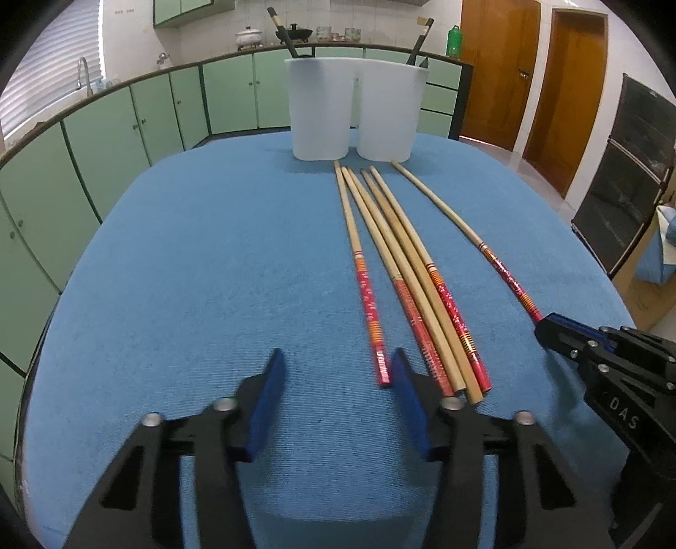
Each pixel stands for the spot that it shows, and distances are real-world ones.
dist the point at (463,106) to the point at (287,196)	2078 mm
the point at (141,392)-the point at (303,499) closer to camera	the point at (303,499)
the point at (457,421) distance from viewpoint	67 mm
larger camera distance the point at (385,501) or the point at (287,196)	the point at (287,196)
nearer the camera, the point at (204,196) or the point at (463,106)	the point at (204,196)
